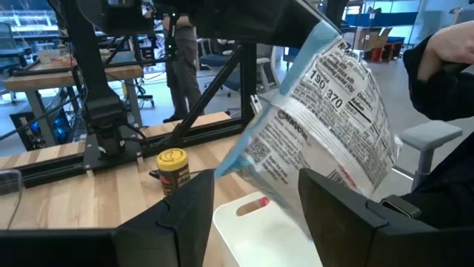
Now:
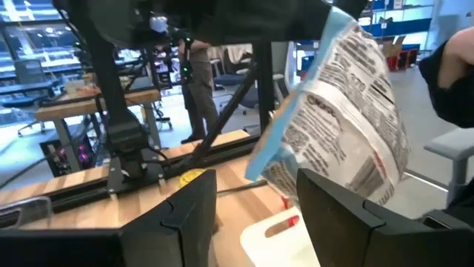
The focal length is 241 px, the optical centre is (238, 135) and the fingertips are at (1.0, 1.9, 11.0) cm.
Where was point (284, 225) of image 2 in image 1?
[255, 204]
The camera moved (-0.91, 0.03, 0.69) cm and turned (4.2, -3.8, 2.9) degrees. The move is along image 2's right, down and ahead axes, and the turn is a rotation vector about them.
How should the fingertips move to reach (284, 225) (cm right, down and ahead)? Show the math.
In image 1: (255, 204)
Lens distortion: small
Corrected for the turn = (255, 204) rotated by (-4.2, 3.8, -2.9) degrees = (276, 223)
Disparity in x = 276 − 284 = -8 px, too small to triangulate
Depth by eye ≈ 33.6 cm
Right of the camera = (x − centre x) × depth ÷ focal length = (284 − 238) × 33.6 ÷ 241 = 6.4 cm
Down from the camera = (y − centre y) × depth ÷ focal length = (225 − 135) × 33.6 ÷ 241 = 12.5 cm
From the fingertips = (right, down, depth) − fingertips = (6.4, 12.5, 33.6) − (1.0, 1.9, 11.0) = (5.4, 10.6, 22.6) cm
Between the fingers? no
